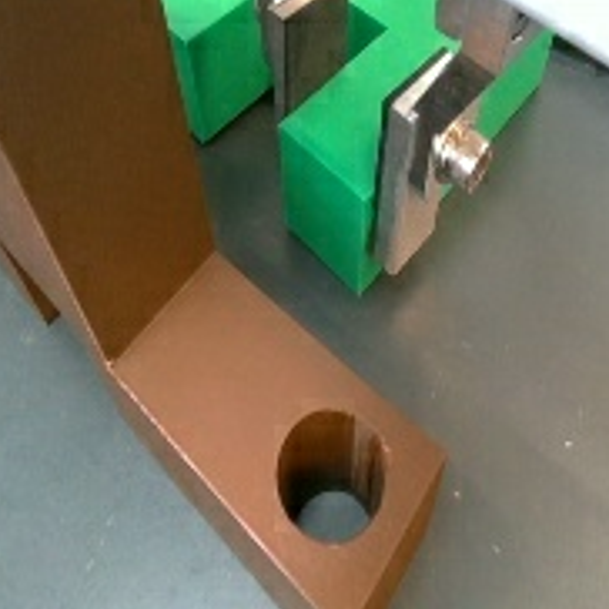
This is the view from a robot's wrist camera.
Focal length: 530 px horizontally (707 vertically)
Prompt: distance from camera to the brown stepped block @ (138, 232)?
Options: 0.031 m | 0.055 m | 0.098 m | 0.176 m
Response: 0.098 m

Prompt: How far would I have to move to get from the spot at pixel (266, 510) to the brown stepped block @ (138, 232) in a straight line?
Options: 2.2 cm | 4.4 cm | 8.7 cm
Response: 4.4 cm

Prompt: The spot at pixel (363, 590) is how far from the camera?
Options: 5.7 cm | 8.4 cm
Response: 8.4 cm

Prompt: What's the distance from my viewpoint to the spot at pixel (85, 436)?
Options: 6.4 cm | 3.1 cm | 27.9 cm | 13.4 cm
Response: 13.4 cm

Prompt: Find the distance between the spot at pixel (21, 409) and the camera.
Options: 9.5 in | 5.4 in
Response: 5.4 in

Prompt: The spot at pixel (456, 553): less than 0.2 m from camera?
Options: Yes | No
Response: Yes

